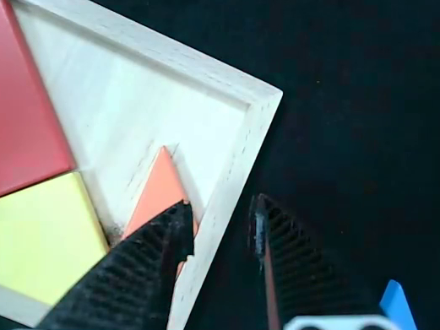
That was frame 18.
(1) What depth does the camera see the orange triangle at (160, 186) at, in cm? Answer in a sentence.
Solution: The camera is 15.4 centimeters from the orange triangle at (160, 186).
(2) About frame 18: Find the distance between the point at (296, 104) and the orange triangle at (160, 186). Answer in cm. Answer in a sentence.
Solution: They're about 6.7 centimeters apart.
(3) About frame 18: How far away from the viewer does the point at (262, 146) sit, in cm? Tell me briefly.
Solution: Maybe 16.1 centimeters.
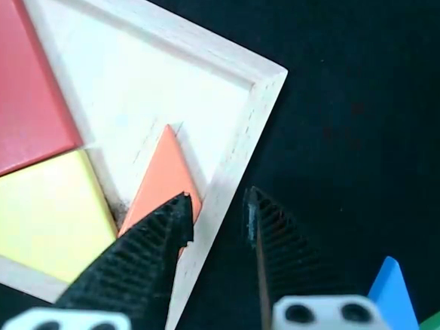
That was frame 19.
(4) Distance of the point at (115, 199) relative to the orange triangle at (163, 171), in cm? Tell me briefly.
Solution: Around 2.4 centimeters, point to point.
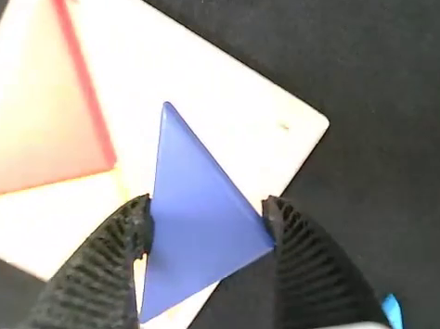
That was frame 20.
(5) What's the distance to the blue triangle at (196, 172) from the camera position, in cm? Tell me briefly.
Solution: 12.5 centimeters, roughly.
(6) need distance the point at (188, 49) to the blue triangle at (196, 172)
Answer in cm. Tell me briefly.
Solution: About 5.7 centimeters apart.
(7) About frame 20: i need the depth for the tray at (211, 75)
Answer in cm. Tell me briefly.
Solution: Maybe 16.2 centimeters.
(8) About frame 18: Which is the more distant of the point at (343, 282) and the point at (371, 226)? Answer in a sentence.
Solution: The point at (371, 226) is farther.
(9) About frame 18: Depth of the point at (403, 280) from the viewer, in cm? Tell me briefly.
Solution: Roughly 16.6 centimeters.
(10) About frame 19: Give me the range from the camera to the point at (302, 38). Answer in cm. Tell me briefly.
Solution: Looks like 14.2 centimeters.
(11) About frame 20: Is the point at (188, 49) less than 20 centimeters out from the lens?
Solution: Yes
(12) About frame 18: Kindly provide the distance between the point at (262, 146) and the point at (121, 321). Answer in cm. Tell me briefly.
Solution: roughly 9.7 centimeters
